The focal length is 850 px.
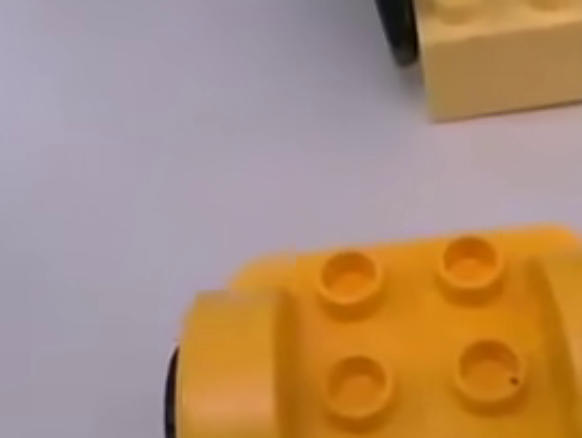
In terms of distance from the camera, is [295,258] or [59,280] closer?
[295,258]

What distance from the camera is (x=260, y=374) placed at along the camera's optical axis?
0.10 meters

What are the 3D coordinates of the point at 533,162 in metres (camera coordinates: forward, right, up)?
(0.147, 0.043, 0.010)

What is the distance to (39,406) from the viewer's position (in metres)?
0.14

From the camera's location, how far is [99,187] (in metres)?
0.16

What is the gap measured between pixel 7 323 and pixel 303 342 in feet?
0.20

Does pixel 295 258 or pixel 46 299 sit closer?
pixel 295 258

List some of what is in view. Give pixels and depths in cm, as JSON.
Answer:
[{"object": "block", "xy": [510, 63], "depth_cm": 14.6}]

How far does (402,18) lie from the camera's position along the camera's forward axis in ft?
0.48

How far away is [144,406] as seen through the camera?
131 millimetres

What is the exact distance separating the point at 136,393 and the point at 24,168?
57mm

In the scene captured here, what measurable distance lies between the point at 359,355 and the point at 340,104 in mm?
74

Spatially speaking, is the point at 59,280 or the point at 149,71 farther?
the point at 149,71

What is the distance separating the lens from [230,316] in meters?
0.10

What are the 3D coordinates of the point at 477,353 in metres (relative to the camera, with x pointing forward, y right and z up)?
(0.100, 0.023, -0.016)

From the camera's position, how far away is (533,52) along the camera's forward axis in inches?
5.65

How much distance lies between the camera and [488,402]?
0.10 meters

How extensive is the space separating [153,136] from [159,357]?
0.05 m
